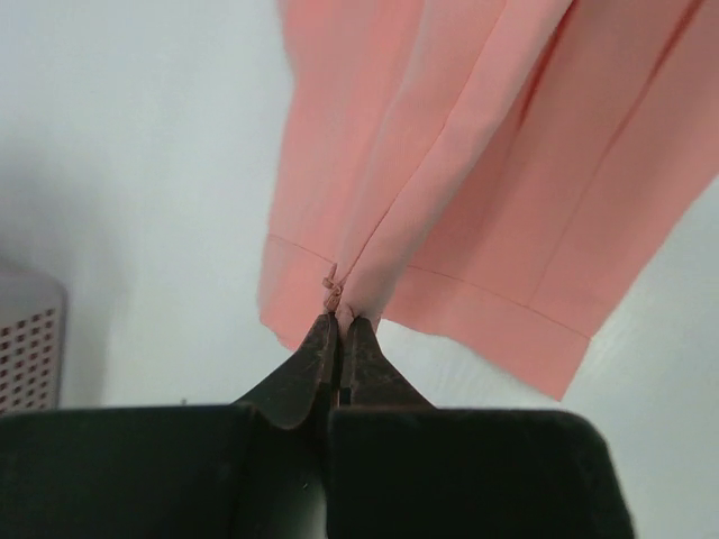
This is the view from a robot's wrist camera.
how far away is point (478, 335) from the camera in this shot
26.6 cm
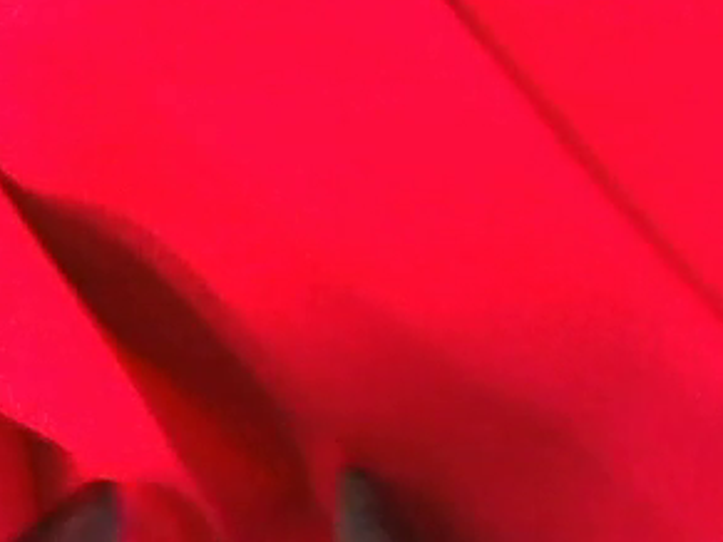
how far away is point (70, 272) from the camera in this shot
11.8 cm
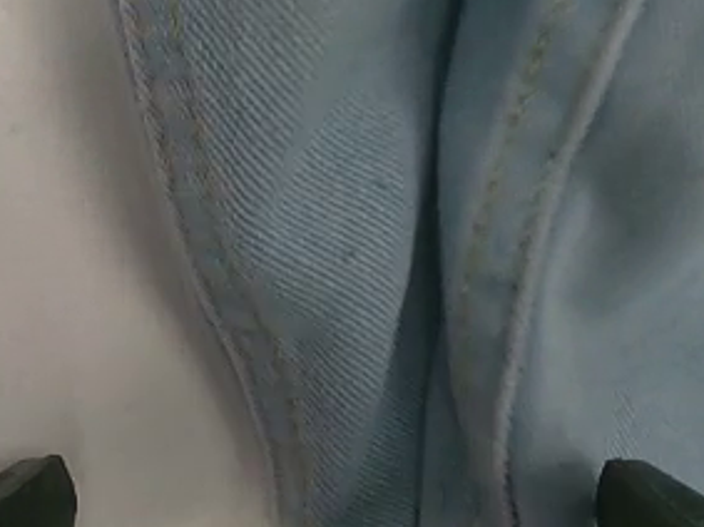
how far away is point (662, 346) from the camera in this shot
15.7 cm
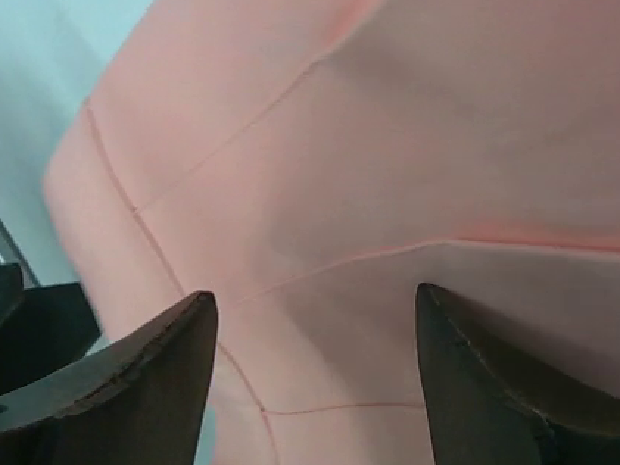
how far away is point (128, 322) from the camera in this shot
25.5 cm
